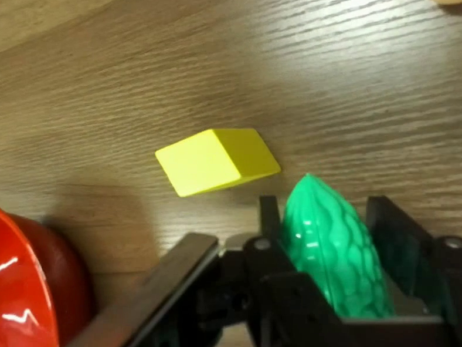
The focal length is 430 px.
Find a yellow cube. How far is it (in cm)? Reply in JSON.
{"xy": [217, 162], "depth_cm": 20.2}
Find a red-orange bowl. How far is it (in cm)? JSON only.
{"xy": [4, 301], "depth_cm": 36.6}
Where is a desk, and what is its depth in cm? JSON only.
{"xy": [82, 77], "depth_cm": 31.1}
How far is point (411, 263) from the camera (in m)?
0.136
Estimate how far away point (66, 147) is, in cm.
32.8
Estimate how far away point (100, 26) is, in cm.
29.6
